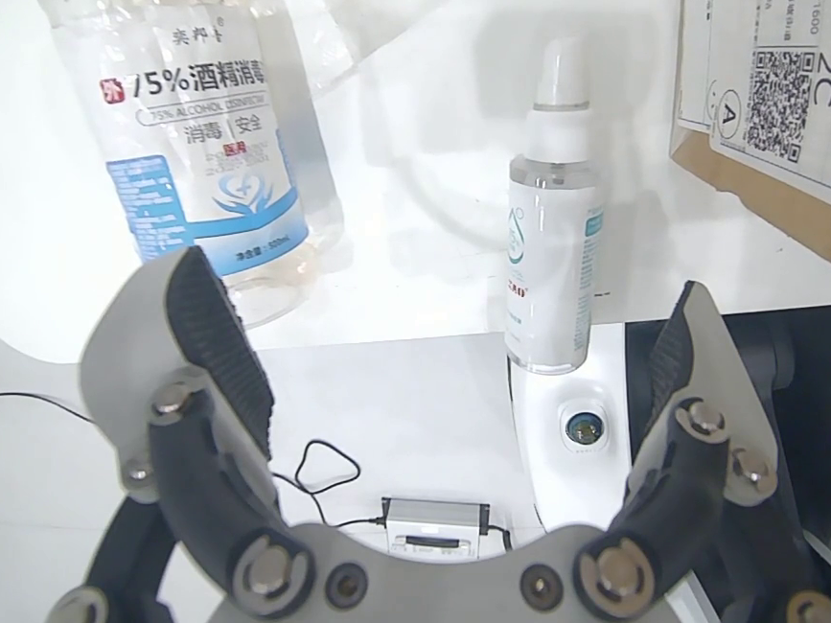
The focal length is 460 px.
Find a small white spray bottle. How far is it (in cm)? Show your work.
Position in the image: (556, 186)
Edges: (551, 374), (560, 39)
Apparent size = sqrt((560 - 551)^2 + (374 - 39)^2) = 335 px
Physical size ≈ 13.7 cm
Depth = focal length * physical size / apparent size = 460 * 13.7 / 335 = 18.8 cm
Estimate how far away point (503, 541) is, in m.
1.190
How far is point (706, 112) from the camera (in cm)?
15.8
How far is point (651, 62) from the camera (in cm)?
18.4
